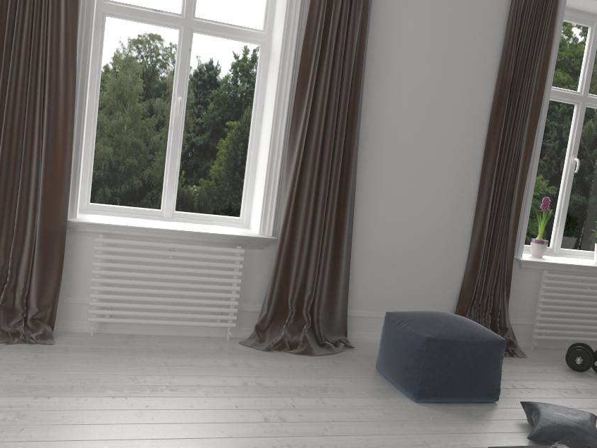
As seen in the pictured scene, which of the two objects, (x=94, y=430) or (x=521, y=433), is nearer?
(x=94, y=430)

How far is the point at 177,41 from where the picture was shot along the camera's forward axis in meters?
4.06

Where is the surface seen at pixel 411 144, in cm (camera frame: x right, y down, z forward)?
(77, -54, 425)

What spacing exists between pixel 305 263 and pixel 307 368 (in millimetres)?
708

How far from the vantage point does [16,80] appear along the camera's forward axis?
11.1ft

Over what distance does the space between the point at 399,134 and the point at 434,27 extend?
74 centimetres

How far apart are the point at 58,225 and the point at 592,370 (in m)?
3.65

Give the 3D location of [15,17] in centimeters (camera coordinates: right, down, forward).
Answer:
(-151, -110, 337)

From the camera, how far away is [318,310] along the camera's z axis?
13.1 ft

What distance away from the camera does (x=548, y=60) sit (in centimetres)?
436

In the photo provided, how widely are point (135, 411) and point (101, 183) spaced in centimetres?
177

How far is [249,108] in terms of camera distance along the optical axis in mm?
4252

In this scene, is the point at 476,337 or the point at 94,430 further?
the point at 476,337

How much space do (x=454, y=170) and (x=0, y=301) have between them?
2993 millimetres

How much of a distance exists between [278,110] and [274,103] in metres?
0.05

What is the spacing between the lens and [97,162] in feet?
13.2

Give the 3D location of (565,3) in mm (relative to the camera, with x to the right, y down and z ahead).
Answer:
(1912, -1575, 4487)

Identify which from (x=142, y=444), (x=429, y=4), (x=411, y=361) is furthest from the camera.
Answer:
(x=429, y=4)

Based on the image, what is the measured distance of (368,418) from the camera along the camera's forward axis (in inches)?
118

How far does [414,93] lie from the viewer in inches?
165

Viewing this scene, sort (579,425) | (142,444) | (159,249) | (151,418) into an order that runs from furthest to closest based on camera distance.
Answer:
(159,249) > (579,425) > (151,418) > (142,444)

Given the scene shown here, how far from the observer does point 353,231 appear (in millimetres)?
4210

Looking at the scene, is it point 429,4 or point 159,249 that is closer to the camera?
point 159,249
